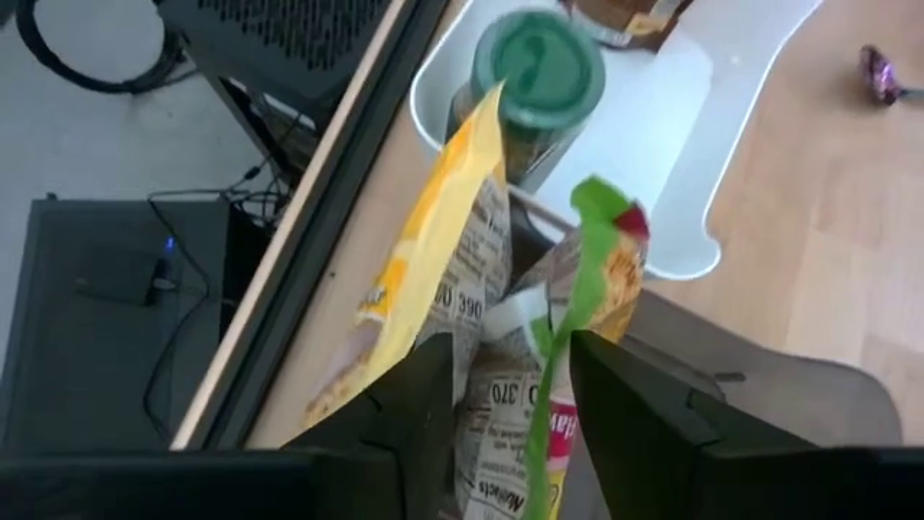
Operator: If the gripper is at the image centre, which way, right or left, must it move in the image to get away from the white tray at (656, 143)?
(A) left
(B) right
Robot: A
Operator: If the camera rolled a full turn around its lens axis, which side of the image would the white tray at (656, 143) be on, right or left?
(A) left
(B) right
Robot: B
